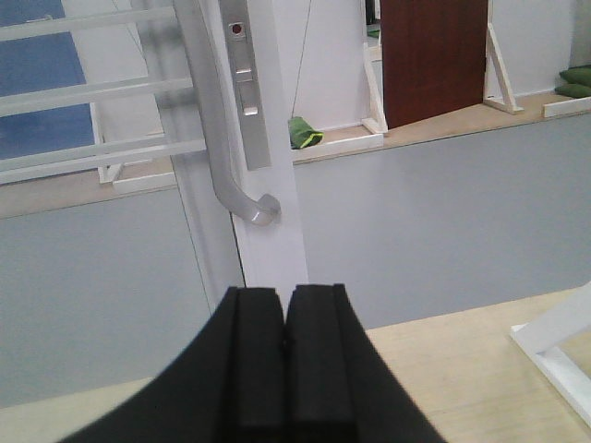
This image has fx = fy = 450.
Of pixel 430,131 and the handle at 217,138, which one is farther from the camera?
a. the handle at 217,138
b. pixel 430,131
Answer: b.
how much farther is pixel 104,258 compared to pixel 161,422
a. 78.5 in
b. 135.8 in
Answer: a.
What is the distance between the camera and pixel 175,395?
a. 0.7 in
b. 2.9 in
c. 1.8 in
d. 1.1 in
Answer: b.
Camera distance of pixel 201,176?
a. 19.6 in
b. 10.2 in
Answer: a.
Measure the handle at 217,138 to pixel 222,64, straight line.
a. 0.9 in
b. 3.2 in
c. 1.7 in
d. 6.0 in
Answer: b.
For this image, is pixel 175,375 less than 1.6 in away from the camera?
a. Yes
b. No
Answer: b.
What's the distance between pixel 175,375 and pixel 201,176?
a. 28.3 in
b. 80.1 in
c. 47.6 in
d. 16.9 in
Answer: d.
